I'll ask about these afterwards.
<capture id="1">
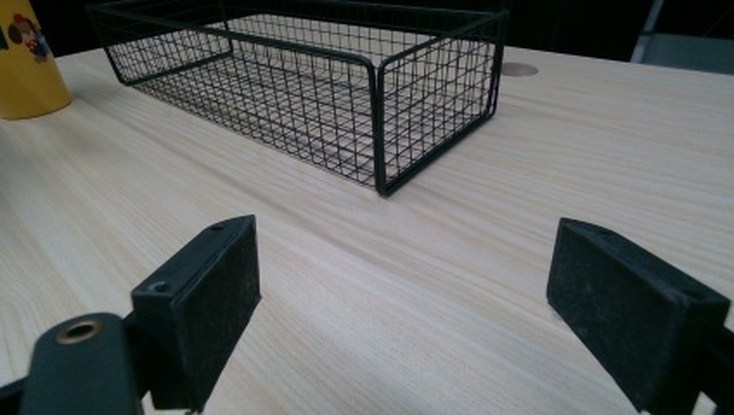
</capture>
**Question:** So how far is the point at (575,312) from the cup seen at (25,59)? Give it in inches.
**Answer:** 18.3

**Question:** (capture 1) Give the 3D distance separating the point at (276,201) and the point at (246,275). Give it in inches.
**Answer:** 5.8

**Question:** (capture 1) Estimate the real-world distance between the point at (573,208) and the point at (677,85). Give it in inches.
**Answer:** 9.6

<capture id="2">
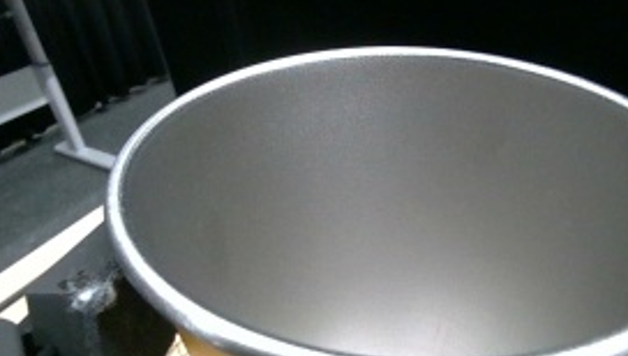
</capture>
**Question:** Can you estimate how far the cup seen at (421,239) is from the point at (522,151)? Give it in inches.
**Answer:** 1.5

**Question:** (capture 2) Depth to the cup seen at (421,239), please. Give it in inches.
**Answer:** 4.7

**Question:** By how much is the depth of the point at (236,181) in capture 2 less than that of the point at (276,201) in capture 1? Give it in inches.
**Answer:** 5.3

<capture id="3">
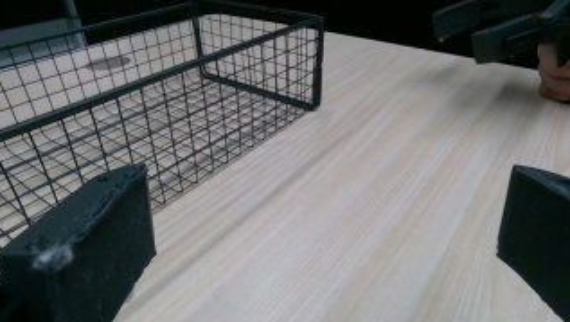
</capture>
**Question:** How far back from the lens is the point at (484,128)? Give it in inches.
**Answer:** 12.0

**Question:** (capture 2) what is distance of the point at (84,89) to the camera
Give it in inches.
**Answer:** 94.7

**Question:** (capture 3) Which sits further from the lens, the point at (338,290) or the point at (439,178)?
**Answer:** point at (439,178)

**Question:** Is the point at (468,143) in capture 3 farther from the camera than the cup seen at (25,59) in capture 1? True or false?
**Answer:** False

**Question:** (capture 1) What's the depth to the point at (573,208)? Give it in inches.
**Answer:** 8.2

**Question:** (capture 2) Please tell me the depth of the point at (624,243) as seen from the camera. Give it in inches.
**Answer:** 2.8

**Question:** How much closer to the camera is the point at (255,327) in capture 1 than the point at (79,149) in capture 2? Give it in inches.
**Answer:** 73.9

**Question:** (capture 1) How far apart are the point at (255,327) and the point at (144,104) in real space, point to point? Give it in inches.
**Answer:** 12.4

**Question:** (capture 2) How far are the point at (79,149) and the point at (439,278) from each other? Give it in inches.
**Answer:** 84.1

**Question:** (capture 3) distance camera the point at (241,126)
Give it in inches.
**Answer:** 12.3

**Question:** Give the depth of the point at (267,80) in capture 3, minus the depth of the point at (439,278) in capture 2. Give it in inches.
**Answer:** 10.7

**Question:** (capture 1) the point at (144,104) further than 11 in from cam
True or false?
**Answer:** True

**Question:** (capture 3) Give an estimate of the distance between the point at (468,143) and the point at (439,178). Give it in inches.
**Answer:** 2.2

